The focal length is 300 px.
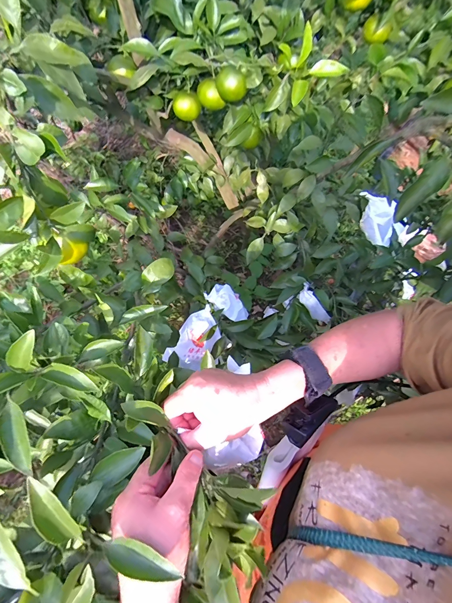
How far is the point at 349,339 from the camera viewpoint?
0.34m

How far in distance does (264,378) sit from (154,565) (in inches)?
6.84

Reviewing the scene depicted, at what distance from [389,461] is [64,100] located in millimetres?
547

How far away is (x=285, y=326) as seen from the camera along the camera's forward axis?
711mm

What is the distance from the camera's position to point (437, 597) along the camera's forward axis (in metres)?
0.17

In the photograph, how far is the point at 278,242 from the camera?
2.400ft

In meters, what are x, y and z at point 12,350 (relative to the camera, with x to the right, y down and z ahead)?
(-0.202, 0.046, 0.280)

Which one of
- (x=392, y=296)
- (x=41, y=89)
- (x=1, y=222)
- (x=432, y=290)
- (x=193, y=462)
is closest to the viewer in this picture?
(x=193, y=462)

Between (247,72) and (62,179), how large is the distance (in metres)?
1.54

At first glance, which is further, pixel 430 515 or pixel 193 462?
pixel 193 462

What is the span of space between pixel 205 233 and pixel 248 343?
107.8cm

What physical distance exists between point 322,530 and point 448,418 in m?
0.14

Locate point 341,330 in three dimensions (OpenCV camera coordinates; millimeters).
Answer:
(137, 34, 353)

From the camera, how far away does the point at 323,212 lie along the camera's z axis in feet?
2.24

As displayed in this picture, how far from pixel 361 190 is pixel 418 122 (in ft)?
1.34

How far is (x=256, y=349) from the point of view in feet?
2.25

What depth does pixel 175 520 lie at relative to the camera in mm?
234

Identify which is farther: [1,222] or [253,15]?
[253,15]

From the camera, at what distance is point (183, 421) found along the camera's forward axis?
0.33 metres

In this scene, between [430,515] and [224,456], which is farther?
[224,456]

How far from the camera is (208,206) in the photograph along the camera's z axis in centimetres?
167.1

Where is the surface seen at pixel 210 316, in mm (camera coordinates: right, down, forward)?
(-41, 39, 779)

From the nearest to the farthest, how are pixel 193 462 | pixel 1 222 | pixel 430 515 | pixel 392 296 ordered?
pixel 430 515 < pixel 193 462 < pixel 1 222 < pixel 392 296
